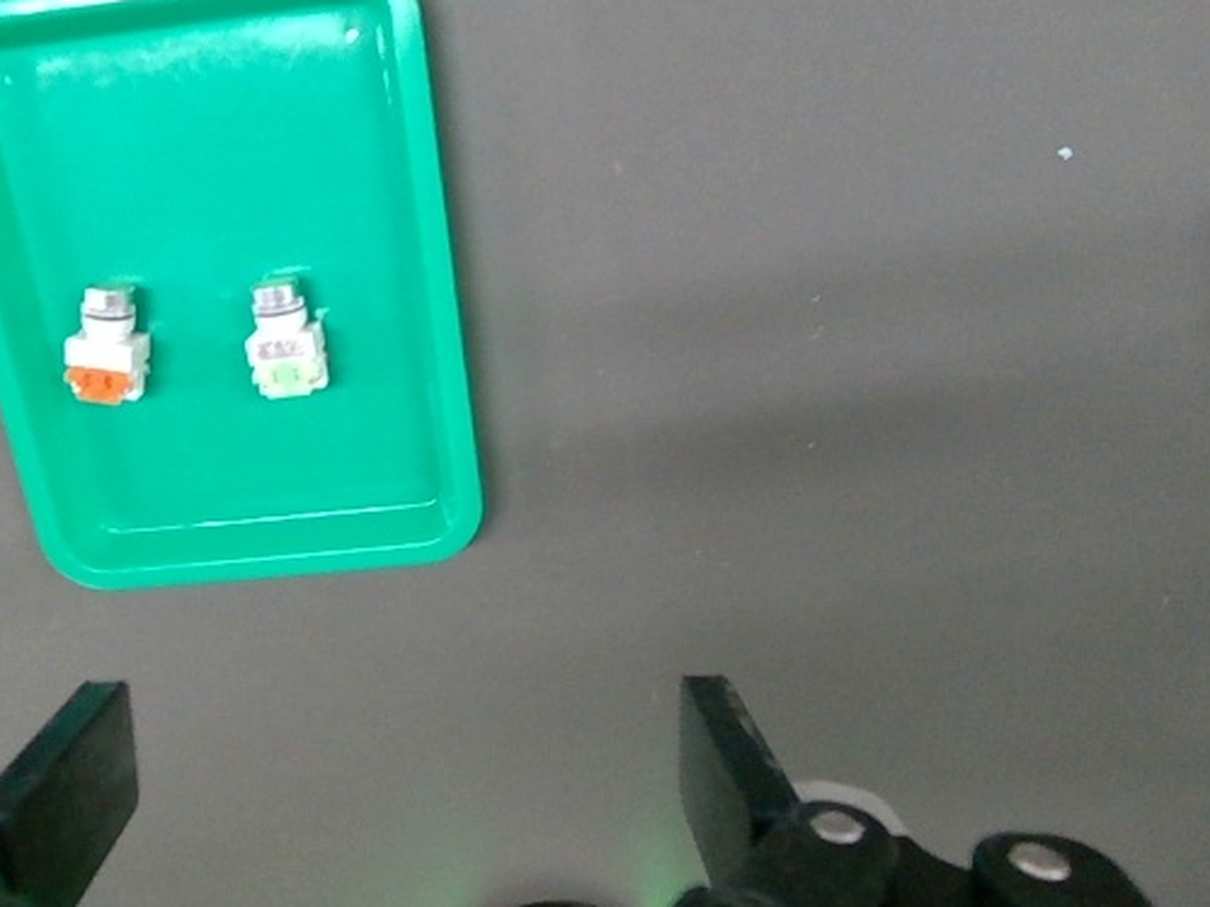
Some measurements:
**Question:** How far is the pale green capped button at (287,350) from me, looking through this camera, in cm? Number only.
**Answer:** 50.9

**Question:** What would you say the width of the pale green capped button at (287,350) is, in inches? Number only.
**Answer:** 1.7

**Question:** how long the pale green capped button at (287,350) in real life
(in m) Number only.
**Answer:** 0.063

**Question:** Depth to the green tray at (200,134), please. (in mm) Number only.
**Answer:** 503

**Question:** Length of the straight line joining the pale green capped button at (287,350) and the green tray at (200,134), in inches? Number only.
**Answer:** 4.9

